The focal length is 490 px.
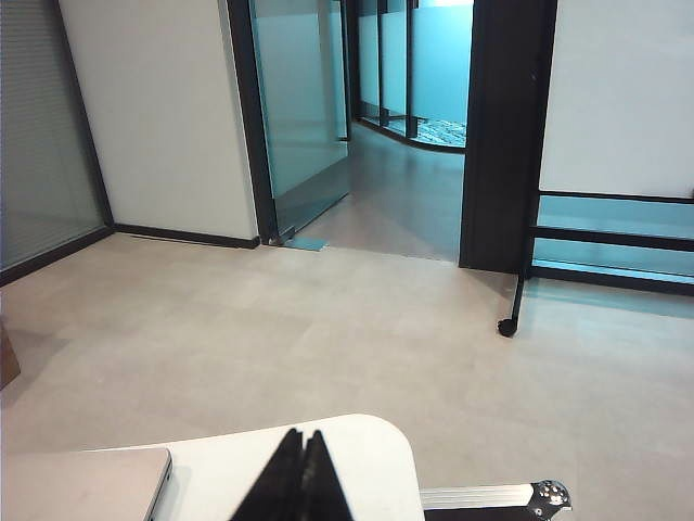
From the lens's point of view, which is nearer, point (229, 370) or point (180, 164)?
point (229, 370)

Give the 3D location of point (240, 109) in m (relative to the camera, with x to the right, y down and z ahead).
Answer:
(-0.539, -0.714, 2.356)

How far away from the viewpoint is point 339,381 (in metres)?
1.575

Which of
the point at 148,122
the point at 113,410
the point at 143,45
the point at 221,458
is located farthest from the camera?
the point at 148,122

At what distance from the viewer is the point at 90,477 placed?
0.381 metres

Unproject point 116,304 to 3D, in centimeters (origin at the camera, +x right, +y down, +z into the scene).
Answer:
(-101.0, 19.4, 211.4)

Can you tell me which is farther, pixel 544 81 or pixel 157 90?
pixel 157 90

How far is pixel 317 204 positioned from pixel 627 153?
1824 mm

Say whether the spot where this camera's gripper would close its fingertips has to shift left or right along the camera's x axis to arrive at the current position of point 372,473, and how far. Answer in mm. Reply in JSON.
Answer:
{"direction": "right", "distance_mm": 24}

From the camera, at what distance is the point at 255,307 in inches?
80.31

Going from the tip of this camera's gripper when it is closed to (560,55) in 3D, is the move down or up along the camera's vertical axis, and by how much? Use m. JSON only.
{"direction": "up", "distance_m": 0.677}

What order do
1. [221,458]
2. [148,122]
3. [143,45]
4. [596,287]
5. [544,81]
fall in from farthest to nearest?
[148,122] > [143,45] > [596,287] > [544,81] > [221,458]

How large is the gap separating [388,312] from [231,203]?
1104mm

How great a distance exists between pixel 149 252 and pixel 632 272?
2.330m

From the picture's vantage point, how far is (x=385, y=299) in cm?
205.0

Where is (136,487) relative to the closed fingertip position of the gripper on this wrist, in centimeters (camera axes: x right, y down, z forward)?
(-15.3, 13.4, 27.4)

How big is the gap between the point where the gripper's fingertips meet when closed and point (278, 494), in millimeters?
17

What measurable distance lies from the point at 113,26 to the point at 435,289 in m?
1.970

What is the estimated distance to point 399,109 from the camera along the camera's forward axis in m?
4.531

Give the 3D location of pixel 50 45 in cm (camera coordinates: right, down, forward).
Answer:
(-150.6, -106.2, 245.2)

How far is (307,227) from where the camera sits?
2.888 m

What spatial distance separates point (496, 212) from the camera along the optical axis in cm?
212.5

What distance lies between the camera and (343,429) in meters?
0.443

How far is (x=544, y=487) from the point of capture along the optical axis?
59.3 centimetres

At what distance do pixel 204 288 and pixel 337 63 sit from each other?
1.720m

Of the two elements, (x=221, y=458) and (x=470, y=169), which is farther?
(x=470, y=169)

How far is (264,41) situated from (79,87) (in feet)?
3.619
